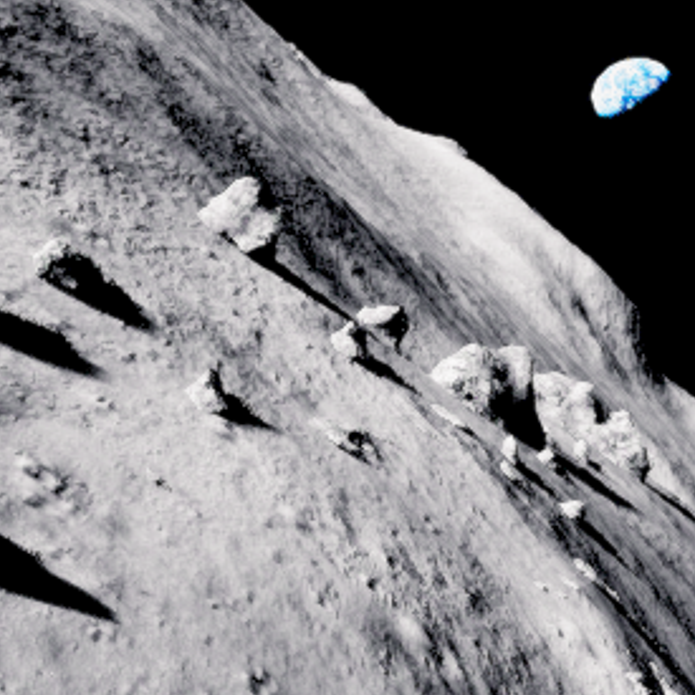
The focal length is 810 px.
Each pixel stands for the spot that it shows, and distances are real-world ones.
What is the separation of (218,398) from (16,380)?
883 cm

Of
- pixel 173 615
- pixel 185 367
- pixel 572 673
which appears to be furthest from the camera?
pixel 185 367

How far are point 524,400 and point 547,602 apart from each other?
42660 mm

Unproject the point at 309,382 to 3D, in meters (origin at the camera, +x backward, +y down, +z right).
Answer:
(-39.93, 1.58, -2.02)

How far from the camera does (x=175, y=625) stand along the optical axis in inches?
559

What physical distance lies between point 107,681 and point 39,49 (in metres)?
59.9

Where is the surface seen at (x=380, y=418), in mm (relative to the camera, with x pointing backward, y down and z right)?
(-41537, 3383, 1465)

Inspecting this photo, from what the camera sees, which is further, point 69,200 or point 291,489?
point 69,200

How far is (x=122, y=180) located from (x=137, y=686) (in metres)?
43.9

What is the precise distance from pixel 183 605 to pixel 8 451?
487cm

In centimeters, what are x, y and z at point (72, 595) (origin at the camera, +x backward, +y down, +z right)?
(-1297, 391, -445)

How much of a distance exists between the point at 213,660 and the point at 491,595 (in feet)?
55.6

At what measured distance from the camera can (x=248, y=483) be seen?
23721mm

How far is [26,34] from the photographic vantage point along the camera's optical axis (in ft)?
198

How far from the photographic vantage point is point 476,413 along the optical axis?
67.8 metres

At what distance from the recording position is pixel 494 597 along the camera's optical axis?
2910cm

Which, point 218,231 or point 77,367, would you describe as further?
point 218,231

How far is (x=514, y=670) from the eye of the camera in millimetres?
24621

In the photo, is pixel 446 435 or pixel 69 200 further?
pixel 446 435

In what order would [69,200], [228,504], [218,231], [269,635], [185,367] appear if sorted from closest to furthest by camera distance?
[269,635] < [228,504] < [185,367] < [69,200] < [218,231]

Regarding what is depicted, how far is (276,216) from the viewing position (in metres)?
58.5

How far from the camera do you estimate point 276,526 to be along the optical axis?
71.7 ft

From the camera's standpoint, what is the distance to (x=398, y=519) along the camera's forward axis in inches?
1158
